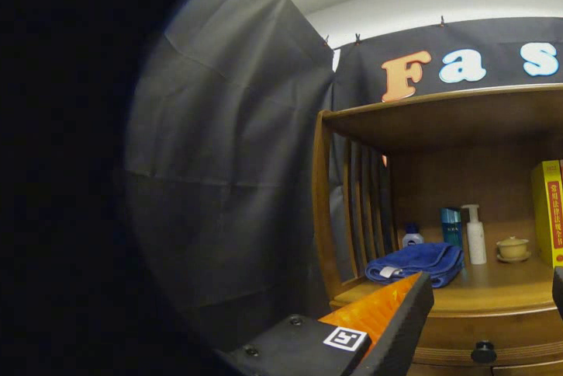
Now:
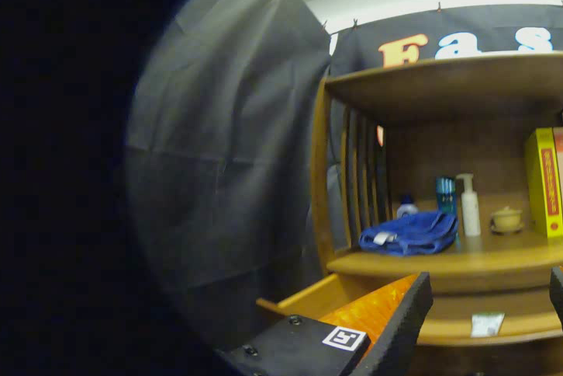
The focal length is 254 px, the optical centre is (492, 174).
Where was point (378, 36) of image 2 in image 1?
[381, 53]
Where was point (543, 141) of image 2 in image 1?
[549, 173]
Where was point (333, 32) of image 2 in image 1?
[336, 47]
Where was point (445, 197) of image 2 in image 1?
[451, 227]
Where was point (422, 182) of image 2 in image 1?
[427, 211]
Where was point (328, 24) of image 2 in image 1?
[330, 39]
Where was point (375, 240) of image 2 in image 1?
[381, 273]
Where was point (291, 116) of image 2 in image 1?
[294, 137]
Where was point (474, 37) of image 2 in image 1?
[478, 54]
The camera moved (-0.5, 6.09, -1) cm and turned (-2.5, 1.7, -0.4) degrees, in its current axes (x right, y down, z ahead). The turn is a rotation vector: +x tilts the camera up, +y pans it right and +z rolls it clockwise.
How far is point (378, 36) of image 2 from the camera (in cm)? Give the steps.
Match in image 1: (381, 53)
Lens distortion: too large to triangulate
Depth by eye ≈ 111.2 cm
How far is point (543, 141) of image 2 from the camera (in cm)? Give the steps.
Match in image 1: (549, 173)
Lens distortion: too large to triangulate
Depth by eye ≈ 58.1 cm
